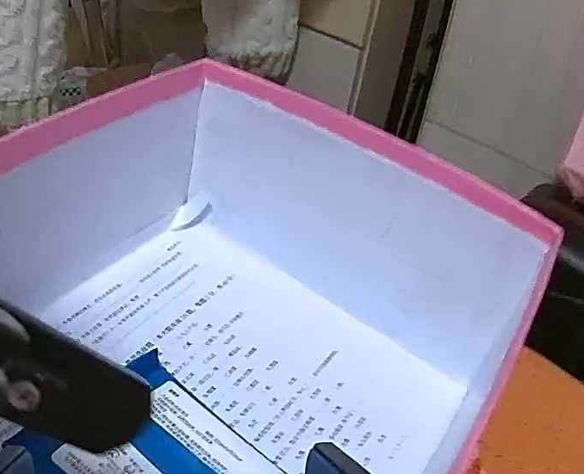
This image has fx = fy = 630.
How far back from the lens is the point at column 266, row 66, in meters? 1.190 meters.
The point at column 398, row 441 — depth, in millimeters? The camera is 295 millimeters from the point at column 398, row 441.
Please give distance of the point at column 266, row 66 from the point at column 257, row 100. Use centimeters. Just about 89.6 centimeters.
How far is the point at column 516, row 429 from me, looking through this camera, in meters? Close to 0.321 meters.
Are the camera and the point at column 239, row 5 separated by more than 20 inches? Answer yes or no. Yes.
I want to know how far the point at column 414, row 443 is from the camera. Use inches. I'd say 11.7 inches.
